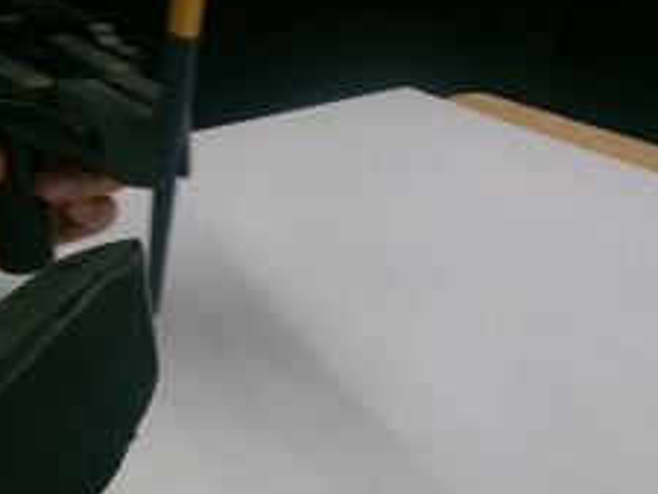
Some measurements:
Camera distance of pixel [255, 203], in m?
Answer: 0.446m
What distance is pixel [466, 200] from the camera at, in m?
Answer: 0.432m
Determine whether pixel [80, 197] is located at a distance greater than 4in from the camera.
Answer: Yes
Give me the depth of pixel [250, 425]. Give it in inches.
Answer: 10.3in
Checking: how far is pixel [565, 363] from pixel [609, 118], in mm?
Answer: 1271mm
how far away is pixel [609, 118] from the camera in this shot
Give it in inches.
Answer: 54.2in
